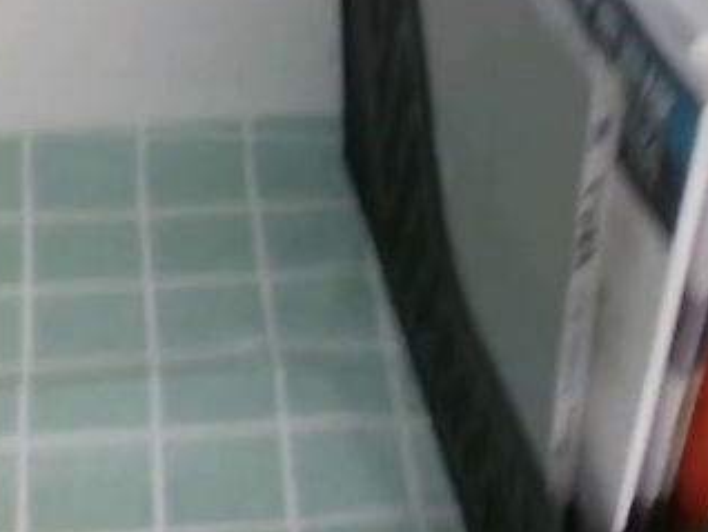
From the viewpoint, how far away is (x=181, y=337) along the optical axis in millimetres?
574

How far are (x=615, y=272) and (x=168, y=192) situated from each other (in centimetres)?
32.9

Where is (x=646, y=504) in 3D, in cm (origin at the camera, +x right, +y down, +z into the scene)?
(9.1, 7.5, 42.2)

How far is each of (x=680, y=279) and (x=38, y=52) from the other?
367 mm

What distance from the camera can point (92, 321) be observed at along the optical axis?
578 millimetres

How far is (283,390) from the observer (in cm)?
55.9

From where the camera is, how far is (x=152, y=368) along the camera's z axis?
0.562m

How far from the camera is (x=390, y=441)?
549 mm

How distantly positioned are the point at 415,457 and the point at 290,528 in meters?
0.058

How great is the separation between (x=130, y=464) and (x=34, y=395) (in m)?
0.050

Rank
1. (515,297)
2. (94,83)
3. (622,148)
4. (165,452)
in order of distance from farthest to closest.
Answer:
(94,83) > (165,452) > (515,297) > (622,148)

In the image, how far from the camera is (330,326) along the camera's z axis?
0.585 metres

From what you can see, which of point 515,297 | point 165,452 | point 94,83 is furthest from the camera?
point 94,83

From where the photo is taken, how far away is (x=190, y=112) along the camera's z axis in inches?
25.49

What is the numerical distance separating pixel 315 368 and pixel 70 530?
0.377 feet

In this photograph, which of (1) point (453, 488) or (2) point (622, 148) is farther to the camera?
(1) point (453, 488)

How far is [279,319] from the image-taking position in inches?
22.99

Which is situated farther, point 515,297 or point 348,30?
point 348,30

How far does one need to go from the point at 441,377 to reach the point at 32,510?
15.9 centimetres

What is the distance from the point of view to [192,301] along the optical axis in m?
0.588

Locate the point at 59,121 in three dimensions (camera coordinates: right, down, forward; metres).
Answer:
(-0.135, -0.067, 0.636)

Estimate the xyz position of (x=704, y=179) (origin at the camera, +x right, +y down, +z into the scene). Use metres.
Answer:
(0.076, -0.019, 0.288)

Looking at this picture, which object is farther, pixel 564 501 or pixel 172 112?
pixel 172 112
